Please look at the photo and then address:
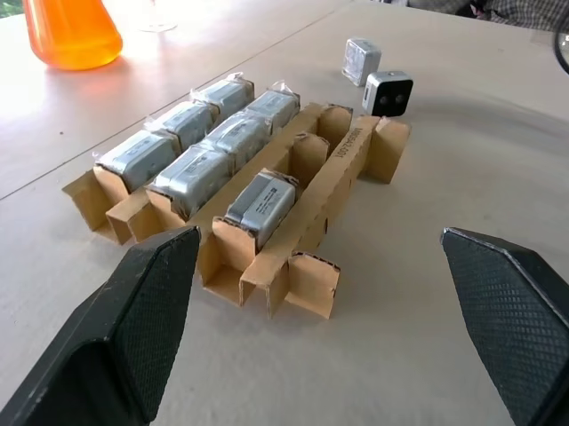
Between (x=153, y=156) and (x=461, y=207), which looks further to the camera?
(x=461, y=207)

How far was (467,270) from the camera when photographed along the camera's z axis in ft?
0.29

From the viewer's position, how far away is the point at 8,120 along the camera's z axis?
0.32 metres

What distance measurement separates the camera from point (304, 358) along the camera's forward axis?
172 mm

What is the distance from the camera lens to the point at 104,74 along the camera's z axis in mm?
403

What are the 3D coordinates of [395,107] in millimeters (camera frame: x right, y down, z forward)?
(105, -103, 335)

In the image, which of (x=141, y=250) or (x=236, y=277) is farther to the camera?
(x=236, y=277)

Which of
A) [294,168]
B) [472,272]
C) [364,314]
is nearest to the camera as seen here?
[472,272]

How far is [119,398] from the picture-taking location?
62 millimetres

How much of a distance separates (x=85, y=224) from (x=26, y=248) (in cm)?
3.5

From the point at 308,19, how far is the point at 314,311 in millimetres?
535

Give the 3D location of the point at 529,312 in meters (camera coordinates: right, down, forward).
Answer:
(0.045, 0.018, 0.064)

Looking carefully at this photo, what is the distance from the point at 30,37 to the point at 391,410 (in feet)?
1.66

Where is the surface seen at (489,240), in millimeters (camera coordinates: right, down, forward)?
(49, 6, 84)

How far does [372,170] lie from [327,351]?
0.498ft

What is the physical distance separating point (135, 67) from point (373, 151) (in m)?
0.32

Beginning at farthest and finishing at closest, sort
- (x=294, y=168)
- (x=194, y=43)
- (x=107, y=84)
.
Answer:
(x=194, y=43) → (x=107, y=84) → (x=294, y=168)

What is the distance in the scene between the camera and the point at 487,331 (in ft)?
0.25

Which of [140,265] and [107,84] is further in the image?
[107,84]

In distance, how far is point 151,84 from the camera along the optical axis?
1.274ft

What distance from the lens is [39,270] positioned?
0.661 feet

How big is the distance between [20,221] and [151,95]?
0.20m

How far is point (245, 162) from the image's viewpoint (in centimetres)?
23.1
